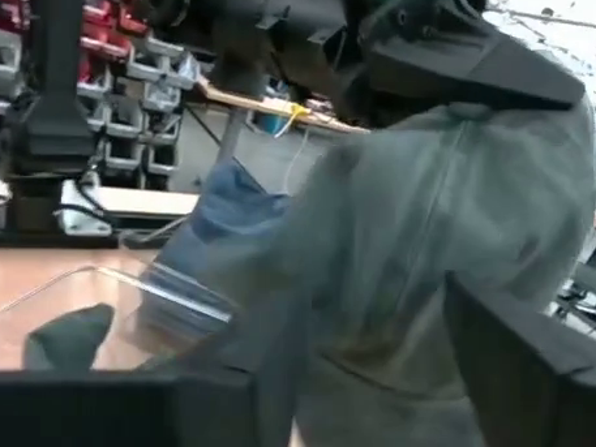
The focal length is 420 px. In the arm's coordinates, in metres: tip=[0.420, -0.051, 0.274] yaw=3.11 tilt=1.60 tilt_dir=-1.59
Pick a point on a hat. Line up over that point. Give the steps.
Hat: at (438, 239)
Where the gripper would land: below the picture
Gap right in the picture ≈ 0.020 m
Gap up in the picture ≈ 0.026 m
Picture right, in the arm's axes = (cos(yaw), sin(yaw)) = (cos(3.11), sin(3.11)) = (-1.000, 0.032)
Picture up, in the arm's axes = (-sin(yaw), cos(yaw)) = (-0.032, -1.000)
Move = gap right × picture right + gap up × picture up = 0.020 × (-1.000, 0.032) + 0.026 × (-0.032, -1.000) = (-0.021, -0.025) m
Goal = tip + move = (0.420, -0.051) + (-0.021, -0.025) = (0.399, -0.076) m
Distance to move = √((-0.021)² + (-0.025)²) = 0.033 m
Lined up before moving (within 0.02 m)? 0.033 ≥ 0.02, so no
